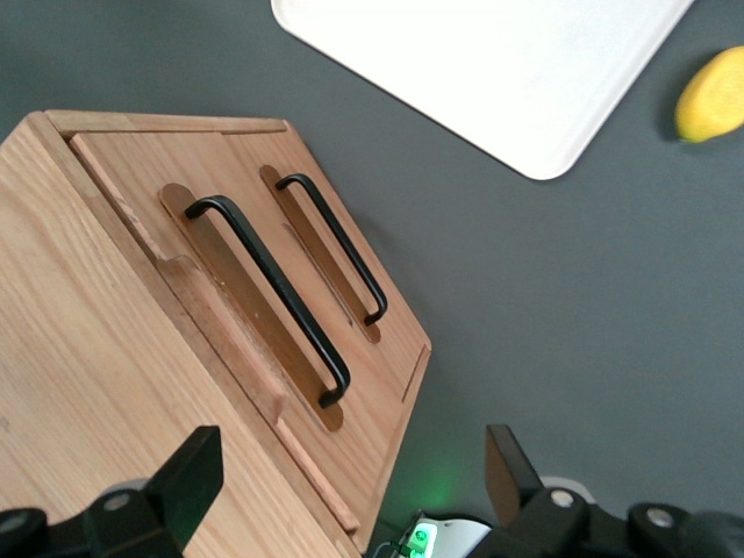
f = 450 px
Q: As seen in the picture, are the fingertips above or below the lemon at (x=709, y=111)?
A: below
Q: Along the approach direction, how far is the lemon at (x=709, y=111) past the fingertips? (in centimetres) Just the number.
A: 26.8
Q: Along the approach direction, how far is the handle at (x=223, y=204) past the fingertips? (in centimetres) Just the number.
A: 14.6
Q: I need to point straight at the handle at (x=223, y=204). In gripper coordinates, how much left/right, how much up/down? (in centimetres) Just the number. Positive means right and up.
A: (-9.1, 8.4)
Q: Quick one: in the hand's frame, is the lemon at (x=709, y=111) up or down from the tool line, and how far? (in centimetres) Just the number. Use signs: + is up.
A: 17.2
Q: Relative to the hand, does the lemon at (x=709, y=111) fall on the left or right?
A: right
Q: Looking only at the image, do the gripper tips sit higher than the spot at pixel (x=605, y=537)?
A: yes
